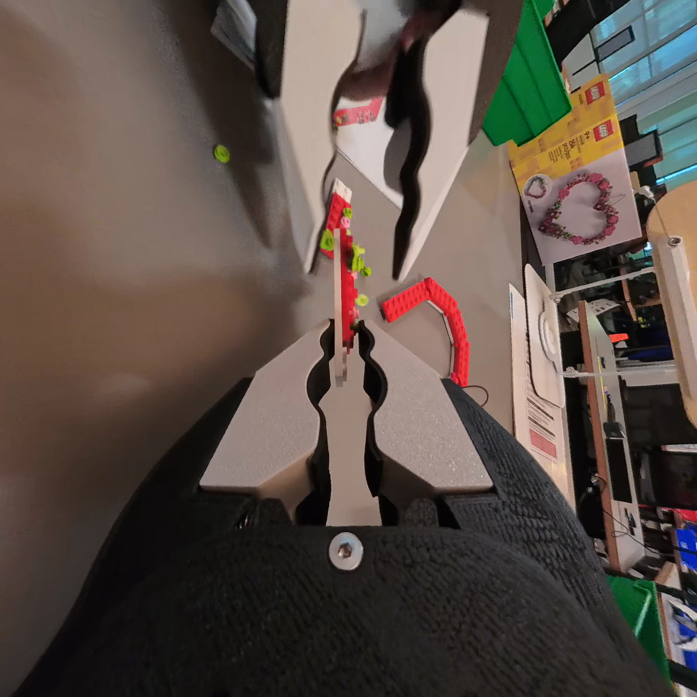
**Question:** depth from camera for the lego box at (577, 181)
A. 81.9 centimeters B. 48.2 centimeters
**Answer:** B. 48.2 centimeters

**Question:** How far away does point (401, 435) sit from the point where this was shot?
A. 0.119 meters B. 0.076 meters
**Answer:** B. 0.076 meters

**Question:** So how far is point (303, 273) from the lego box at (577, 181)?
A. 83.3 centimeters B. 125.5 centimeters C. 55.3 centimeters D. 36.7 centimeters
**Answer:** C. 55.3 centimeters

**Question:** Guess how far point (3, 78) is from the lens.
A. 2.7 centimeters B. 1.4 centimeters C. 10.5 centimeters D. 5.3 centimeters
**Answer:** C. 10.5 centimeters

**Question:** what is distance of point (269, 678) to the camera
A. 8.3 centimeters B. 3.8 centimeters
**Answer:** B. 3.8 centimeters

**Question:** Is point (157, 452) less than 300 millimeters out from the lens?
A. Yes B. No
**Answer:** A. Yes

